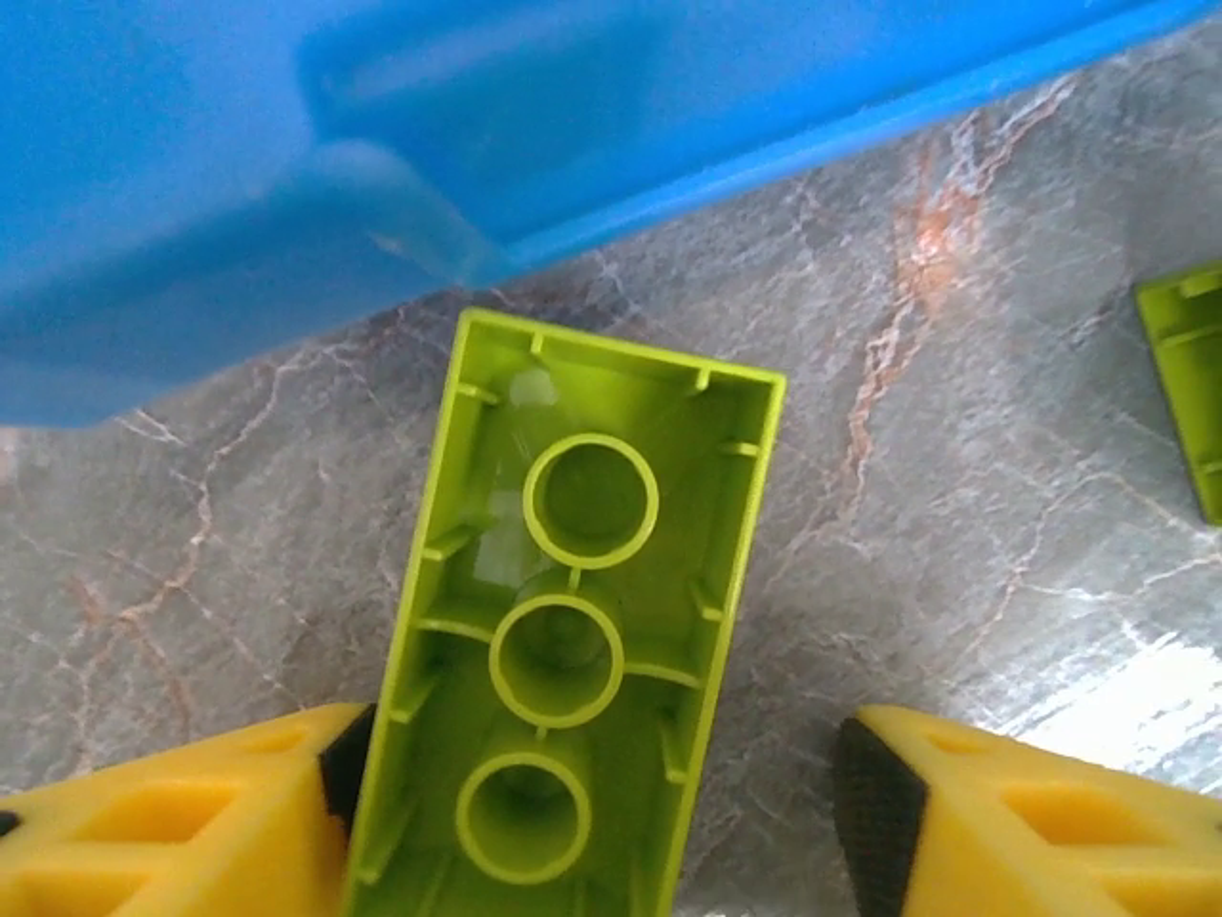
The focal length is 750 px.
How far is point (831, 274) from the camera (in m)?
0.093
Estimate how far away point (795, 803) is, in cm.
9.4
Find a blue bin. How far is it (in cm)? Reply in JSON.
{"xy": [235, 176], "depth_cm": 4.0}
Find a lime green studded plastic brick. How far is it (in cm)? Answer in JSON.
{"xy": [600, 463], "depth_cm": 8.6}
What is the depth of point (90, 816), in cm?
6.3
